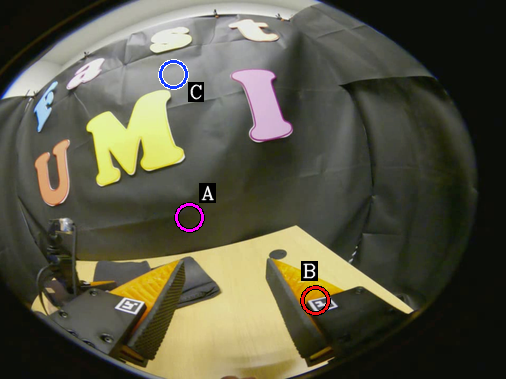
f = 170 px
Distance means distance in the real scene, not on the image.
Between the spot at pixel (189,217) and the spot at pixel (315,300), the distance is 55 centimetres.
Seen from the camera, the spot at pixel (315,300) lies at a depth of 7 centimetres.
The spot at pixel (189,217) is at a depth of 55 centimetres.
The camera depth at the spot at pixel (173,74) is 44 centimetres.
